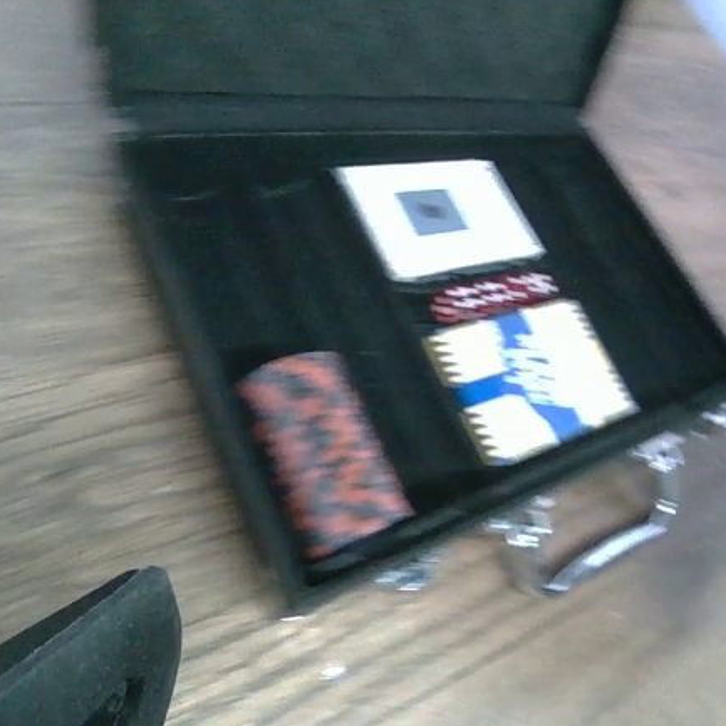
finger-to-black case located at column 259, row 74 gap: 10.9 inches
